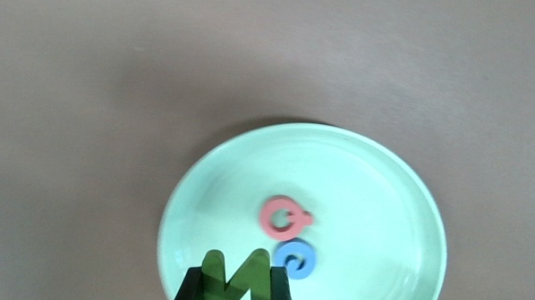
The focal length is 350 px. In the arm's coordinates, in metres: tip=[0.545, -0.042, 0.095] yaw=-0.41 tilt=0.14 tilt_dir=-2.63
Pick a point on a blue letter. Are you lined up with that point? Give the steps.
Blue letter: pixel (294, 260)
Spot straight below the gripper: (236, 285)
Offset right in the image ~ 0.029 m
Offset up in the image ~ -0.035 m (measured parallel to the ground, though from here the point appears above the landing spot)
Image right, in the arm's axes = (cos(yaw), sin(yaw)) = (cos(-0.41), sin(-0.41)) = (0.917, -0.399)
Image up, in the arm's axes = (-sin(yaw), cos(yaw)) = (0.399, 0.917)
Move = offset right * image right + offset up * image up = 0.029 * (0.917, -0.399) + (-0.035) * (0.399, 0.917) = (0.013, -0.044) m
Target = tip + move = (0.545, -0.042) + (0.013, -0.044) = (0.558, -0.086) m
Distance to move = sqrt(0.013**2 + (-0.044)**2) = 0.046 m
Lined up (within 0.02 m)? 0.046 >= 0.02, so no
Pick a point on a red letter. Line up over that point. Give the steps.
Red letter: pixel (284, 216)
Spot straight below the gripper: (236, 285)
Offset right in the image ~ 0.021 m
Offset up in the image ~ -0.004 m
Image right, in the arm's axes = (cos(yaw), sin(yaw)) = (cos(-0.41), sin(-0.41)) = (0.917, -0.399)
Image up, in the arm's axes = (-sin(yaw), cos(yaw)) = (0.399, 0.917)
Move = offset right * image right + offset up * image up = 0.021 * (0.917, -0.399) + (-0.004) * (0.399, 0.917) = (0.018, -0.012) m
Target = tip + move = (0.545, -0.042) + (0.018, -0.012) = (0.563, -0.054) m
Distance to move = sqrt(0.018**2 + (-0.012)**2) = 0.022 m
Lined up before the move (within 0.02 m)? 0.022 >= 0.02, so no
